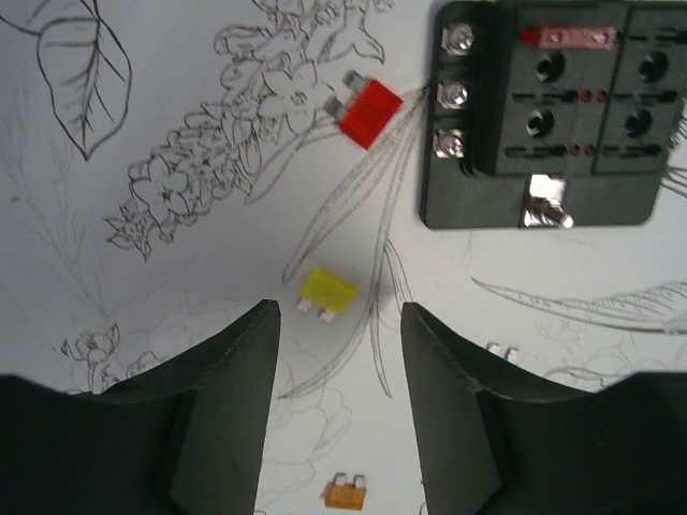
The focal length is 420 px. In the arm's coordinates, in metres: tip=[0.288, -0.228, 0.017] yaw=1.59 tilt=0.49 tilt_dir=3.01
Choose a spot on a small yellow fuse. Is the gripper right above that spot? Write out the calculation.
Small yellow fuse: pixel (327, 292)
Where the gripper would land: (325, 297)
Error right in the picture ≈ 0.001 m
Error up in the picture ≈ 0.002 m
Picture right, in the arm's axes = (cos(yaw), sin(yaw)) = (cos(1.59), sin(1.59)) = (-0.019, 1.000)
Picture up, in the arm's axes = (-sin(yaw), cos(yaw)) = (-1.000, -0.019)
Move = error right × picture right + error up × picture up = 0.001 × (-0.019, 1.000) + 0.002 × (-1.000, -0.019) = (-0.002, 0.001) m
New position = tip + move = (0.288, -0.228) + (-0.002, 0.001) = (0.286, -0.227) m
Distance to move = √((-0.002)² + 0.001²) = 0.002 m
Lined up (within 0.02 m)? 0.002 < 0.02, so yes
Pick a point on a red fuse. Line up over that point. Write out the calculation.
Red fuse: pixel (373, 106)
Where the gripper would land: (325, 297)
Error right in the picture ≈ 0.016 m
Error up in the picture ≈ 0.068 m
Picture right, in the arm's axes = (cos(yaw), sin(yaw)) = (cos(1.59), sin(1.59)) = (-0.019, 1.000)
Picture up, in the arm's axes = (-sin(yaw), cos(yaw)) = (-1.000, -0.019)
Move = error right × picture right + error up × picture up = 0.016 × (-0.019, 1.000) + 0.068 × (-1.000, -0.019) = (-0.068, 0.015) m
New position = tip + move = (0.288, -0.228) + (-0.068, 0.015) = (0.220, -0.213) m
Distance to move = √((-0.068)² + 0.015²) = 0.070 m
Lined up already (within 0.02 m)? 0.070 ≥ 0.02, so no
